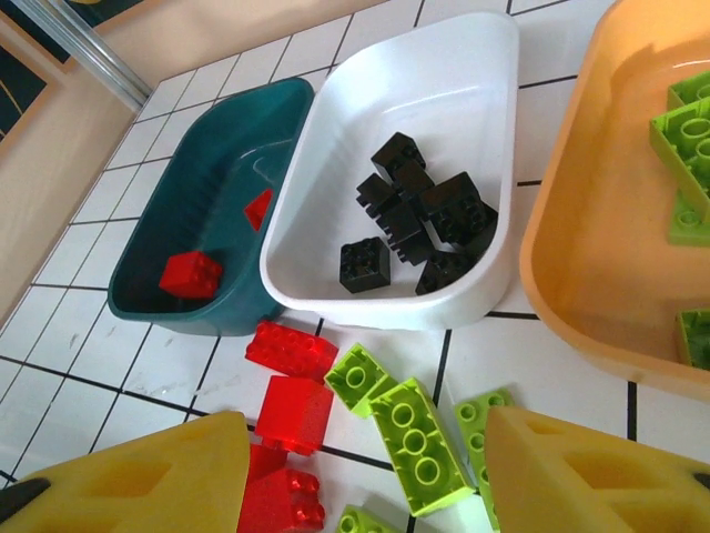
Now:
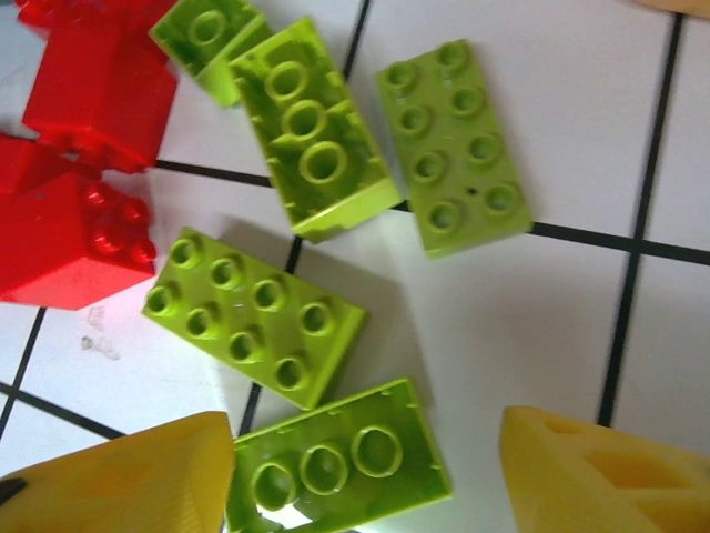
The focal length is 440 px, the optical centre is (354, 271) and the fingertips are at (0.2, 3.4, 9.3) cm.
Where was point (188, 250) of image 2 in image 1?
[350, 522]
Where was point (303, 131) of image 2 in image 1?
[414, 449]
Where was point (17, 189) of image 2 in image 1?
[252, 476]
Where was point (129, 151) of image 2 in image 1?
[309, 446]
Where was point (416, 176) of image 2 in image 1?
[482, 479]
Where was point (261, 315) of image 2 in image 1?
out of view
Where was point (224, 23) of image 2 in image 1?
[365, 375]
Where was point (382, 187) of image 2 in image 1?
[462, 491]
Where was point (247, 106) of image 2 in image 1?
[381, 429]
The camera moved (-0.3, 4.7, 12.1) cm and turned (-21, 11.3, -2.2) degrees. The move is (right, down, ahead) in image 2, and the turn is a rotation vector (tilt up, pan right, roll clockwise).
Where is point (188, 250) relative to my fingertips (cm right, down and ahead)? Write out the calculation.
In image 1: (350, 522)
Lens distortion: small
Without the rotation = (350, 522) rotated by (21, -11.3, 2.2) degrees = (261, 339)
Disparity in y = 339 − 250 = 89 px
Pixels from centre = 339 − 271 = 68 px
Depth = (focal length × move down − pixels from centre × move ahead) / disparity = (440 × 4.7 − 68 × 12.1) / 89 = (2068 − 822.8) / 89 = 1245.2 / 89 = 14.0 cm
Right of the camera = (x − centre x) × depth / focal length = (188 − 354) × 14.0 / 440 = -5.3 cm
Down from the camera = (y − centre y) × depth / focal length = (250 − 271) × 14.0 / 440 = -0.7 cm
From the fingertips = (right, down, depth) − fingertips = (-5.3, -0.7, 14.0) − (0.2, 3.4, 9.3) = (-5.5, -4.1, 4.7) cm
Between the fingers? no
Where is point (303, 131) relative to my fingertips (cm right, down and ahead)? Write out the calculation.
In image 1: (414, 449)
Lens distortion: small
Without the rotation = (414, 449) rotated by (21, -11.3, 2.2) degrees = (321, 278)
Disparity in y = 278 − 131 = 147 px
Pixels from centre = 278 − 271 = 7 px
Depth = (focal length × move down − pixels from centre × move ahead) / disparity = (440 × 4.7 − 7 × 12.1) / 147 = (2068 − 84.7) / 147 = 1983.3 / 147 = 13.5 cm
Right of the camera = (x − centre x) × depth / focal length = (303 − 354) × 13.5 / 440 = -1.6 cm
Down from the camera = (y − centre y) × depth / focal length = (131 − 271) × 13.5 / 440 = -4.3 cm
From the fingertips = (right, down, depth) − fingertips = (-1.6, -4.3, 13.5) − (0.2, 3.4, 9.3) = (-1.8, -7.7, 4.2) cm
Between the fingers? no
